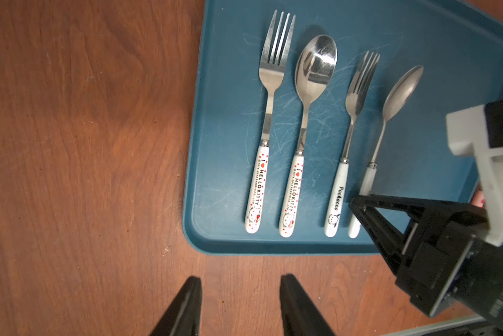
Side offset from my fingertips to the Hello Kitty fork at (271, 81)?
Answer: Right by 2.3 cm.
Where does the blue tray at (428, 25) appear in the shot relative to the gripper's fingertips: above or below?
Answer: Above.
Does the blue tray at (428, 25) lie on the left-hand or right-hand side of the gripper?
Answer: Right.
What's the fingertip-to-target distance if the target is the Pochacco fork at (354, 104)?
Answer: About 18.7 cm.
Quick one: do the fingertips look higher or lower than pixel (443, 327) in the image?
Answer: Higher.
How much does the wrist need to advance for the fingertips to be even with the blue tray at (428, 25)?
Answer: About 18.2 cm.
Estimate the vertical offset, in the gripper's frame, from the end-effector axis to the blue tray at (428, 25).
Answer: Up by 11.1 cm.
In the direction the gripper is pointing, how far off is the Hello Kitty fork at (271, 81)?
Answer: About 12.5 cm.
